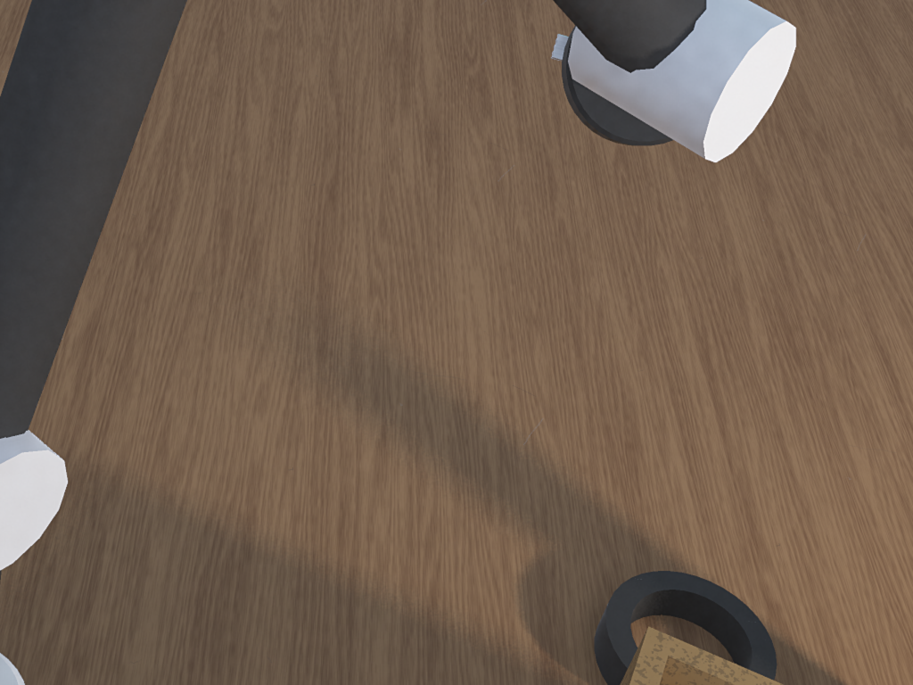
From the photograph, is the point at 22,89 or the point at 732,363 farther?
the point at 732,363

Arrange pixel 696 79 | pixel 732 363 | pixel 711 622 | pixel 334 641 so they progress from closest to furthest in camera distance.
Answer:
pixel 696 79, pixel 334 641, pixel 711 622, pixel 732 363

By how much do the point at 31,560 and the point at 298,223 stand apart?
40.4 cm

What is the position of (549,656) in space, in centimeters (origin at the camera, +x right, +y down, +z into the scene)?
(5.5, 18.6, 90.3)

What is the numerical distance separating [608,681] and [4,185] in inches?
19.32

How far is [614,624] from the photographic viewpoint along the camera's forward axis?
0.902m

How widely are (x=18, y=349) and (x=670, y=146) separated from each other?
0.931 m

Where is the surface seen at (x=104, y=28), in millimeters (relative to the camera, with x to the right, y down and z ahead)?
(-125, -111, 541)

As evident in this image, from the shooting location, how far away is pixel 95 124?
1.830ft

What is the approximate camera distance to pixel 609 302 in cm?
120.4

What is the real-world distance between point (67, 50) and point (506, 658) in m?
0.484

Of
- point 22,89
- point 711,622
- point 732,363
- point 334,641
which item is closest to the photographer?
point 22,89

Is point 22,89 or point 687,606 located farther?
point 687,606

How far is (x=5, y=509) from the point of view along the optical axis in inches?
24.66

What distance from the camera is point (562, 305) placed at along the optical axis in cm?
118.5

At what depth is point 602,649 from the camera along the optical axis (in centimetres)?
90.1

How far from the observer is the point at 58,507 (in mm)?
657

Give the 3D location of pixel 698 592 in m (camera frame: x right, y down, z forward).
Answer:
(0.149, 0.154, 0.940)

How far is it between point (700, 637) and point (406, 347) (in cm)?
30.1

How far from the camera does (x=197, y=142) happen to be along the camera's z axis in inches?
48.73

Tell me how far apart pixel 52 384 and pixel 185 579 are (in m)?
0.179

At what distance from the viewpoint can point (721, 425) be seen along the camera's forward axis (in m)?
1.116
